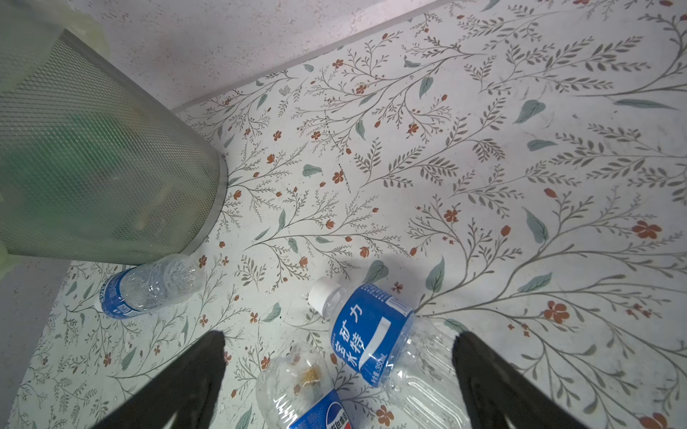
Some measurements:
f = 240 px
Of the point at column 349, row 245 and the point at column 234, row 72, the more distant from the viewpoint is the point at column 234, row 72.
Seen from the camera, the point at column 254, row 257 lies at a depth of 0.329 m.
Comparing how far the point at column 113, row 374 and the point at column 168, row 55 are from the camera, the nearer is the point at column 113, row 374.
